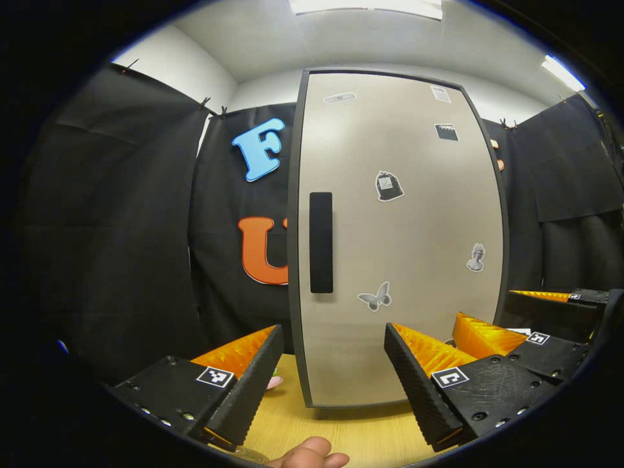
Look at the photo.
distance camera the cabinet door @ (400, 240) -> ~26.6 cm
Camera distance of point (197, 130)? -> ~78.6 cm
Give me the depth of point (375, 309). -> ~26.4 cm
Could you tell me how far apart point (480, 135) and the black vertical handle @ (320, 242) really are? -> ~38.0 cm
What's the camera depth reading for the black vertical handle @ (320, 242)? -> ~25.5 cm
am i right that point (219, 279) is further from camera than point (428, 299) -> yes
